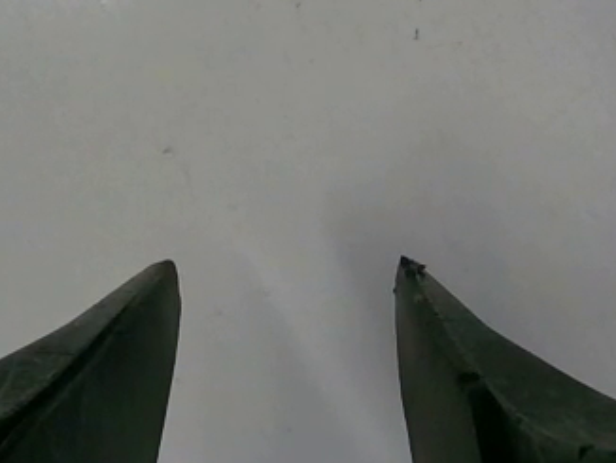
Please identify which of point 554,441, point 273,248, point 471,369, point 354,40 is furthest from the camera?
point 273,248

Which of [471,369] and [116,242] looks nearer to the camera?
[471,369]

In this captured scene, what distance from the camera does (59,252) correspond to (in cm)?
23.5

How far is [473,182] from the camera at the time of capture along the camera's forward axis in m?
0.219

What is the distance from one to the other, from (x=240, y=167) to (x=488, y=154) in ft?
0.239

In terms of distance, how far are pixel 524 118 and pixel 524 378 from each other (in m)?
0.137

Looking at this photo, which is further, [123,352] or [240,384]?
[240,384]

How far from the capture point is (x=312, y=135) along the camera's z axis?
21.7 cm

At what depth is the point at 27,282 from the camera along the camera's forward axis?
0.239 m

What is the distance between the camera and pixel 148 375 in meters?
0.124

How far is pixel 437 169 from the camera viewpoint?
0.715 ft

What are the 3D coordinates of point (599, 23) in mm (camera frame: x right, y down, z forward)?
(81, -57, 201)

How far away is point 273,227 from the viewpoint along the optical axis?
22.8 centimetres

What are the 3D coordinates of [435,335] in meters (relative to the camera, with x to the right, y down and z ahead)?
(0.018, 0.014, 0.104)

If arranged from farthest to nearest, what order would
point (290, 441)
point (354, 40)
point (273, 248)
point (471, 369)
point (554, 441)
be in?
1. point (290, 441)
2. point (273, 248)
3. point (354, 40)
4. point (471, 369)
5. point (554, 441)

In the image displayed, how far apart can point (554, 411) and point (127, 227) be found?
0.175m

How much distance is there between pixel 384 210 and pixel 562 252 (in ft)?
0.181

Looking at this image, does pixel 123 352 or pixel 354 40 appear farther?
pixel 354 40

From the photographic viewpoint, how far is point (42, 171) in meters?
0.226

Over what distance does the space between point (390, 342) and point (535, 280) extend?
0.049 m

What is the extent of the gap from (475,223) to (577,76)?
5.1 cm

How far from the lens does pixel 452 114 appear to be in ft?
0.697

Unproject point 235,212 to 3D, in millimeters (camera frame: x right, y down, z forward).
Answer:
(-22, -6, 227)
